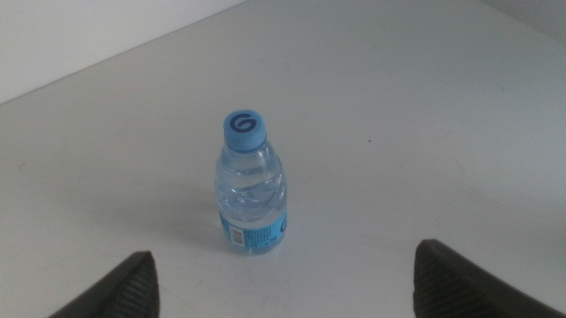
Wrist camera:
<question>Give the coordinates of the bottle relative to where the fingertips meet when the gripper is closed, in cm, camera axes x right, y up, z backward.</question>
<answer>-2.8, 1.6, -21.9</answer>
